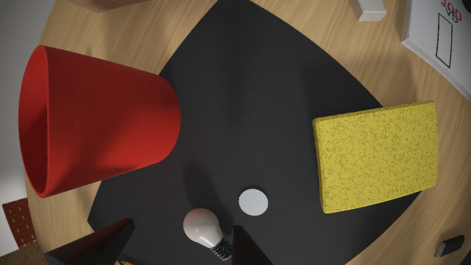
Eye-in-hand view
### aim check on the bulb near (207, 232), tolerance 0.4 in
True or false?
false

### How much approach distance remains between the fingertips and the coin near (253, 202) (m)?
0.036 m

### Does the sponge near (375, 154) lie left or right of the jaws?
right

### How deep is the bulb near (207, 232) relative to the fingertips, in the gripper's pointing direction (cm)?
2.0 cm

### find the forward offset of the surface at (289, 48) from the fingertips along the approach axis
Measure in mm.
42 mm

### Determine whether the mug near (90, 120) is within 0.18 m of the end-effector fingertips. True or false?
true

